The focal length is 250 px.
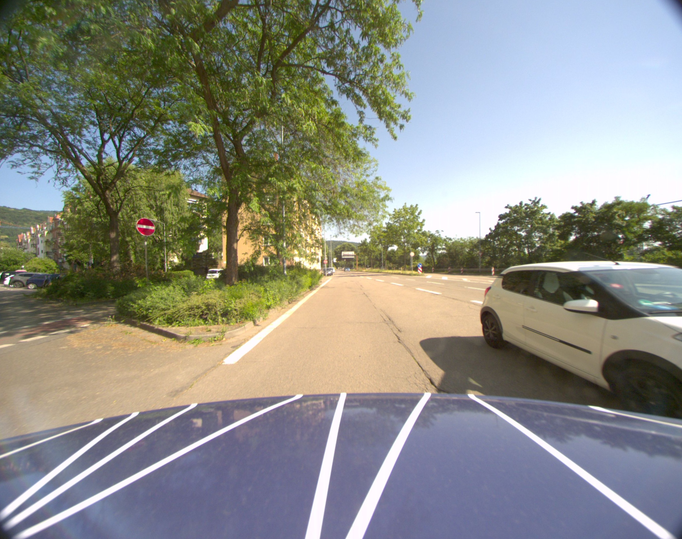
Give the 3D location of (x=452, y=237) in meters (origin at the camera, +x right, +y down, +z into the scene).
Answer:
(26.77, -7.74, 59.61)

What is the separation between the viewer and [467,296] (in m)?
12.3

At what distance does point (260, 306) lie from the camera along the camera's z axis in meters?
7.09

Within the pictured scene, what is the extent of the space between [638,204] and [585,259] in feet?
19.8

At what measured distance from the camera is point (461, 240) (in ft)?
165

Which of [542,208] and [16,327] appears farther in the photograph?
[542,208]

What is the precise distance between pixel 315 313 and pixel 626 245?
1177 inches

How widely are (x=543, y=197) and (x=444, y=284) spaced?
25.1 metres

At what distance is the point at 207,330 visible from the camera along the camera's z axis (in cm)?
605

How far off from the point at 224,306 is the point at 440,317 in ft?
20.5

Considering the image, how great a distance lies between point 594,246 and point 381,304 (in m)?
27.6

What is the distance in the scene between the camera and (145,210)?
1169 inches

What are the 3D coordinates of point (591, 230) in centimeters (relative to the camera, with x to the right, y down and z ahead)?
(2578, -399, 2535)

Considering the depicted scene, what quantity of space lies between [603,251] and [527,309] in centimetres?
3076

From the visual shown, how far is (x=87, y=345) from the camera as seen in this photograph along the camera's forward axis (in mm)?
5607

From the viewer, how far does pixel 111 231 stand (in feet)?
49.0

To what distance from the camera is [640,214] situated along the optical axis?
23981 millimetres

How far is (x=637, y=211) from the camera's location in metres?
22.3

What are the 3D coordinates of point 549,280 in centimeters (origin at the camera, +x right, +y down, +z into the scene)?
(279, 14, 330)

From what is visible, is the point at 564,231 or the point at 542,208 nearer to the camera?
the point at 564,231

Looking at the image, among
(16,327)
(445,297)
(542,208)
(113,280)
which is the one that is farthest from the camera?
(542,208)

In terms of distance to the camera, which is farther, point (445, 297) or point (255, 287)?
point (445, 297)

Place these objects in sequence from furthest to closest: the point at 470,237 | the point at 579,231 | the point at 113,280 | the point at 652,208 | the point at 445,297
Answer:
the point at 470,237
the point at 579,231
the point at 652,208
the point at 113,280
the point at 445,297
